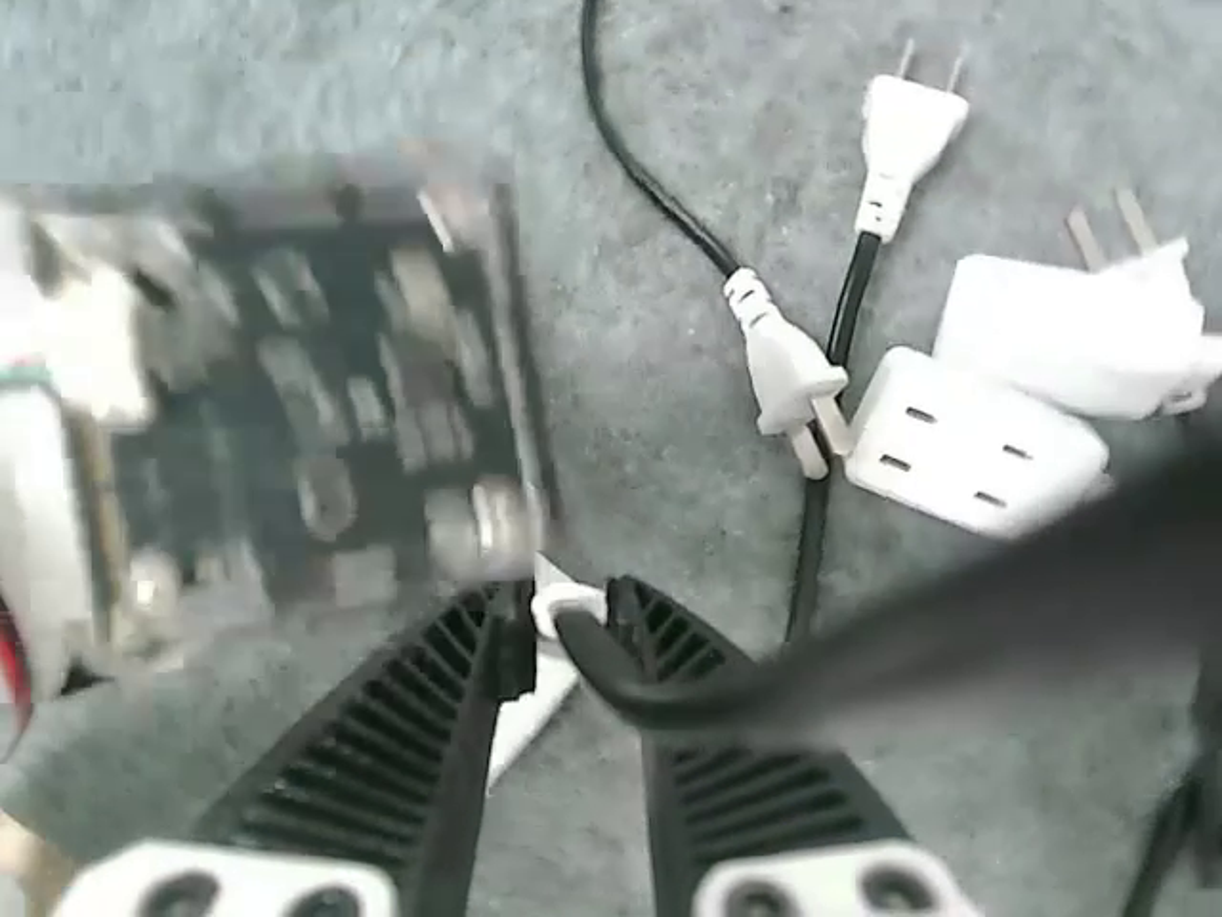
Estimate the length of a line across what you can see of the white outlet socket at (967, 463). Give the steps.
Physical size ≈ 3.2 cm
Opposite edges: (945, 520), (998, 387)
Apparent size = sqrt((998 - 945)^2 + (520 - 387)^2) = 143 px
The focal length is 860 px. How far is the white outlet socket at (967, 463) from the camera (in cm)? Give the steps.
Distance = focal length * physical size / apparent size = 860 * 3.2 / 143 = 19.2 cm
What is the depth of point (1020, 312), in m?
0.19
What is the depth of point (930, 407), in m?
0.19
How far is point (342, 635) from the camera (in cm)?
21.8
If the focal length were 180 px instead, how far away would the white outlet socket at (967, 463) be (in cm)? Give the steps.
Distance = focal length * physical size / apparent size = 180 * 3.2 / 143 = 4.0 cm
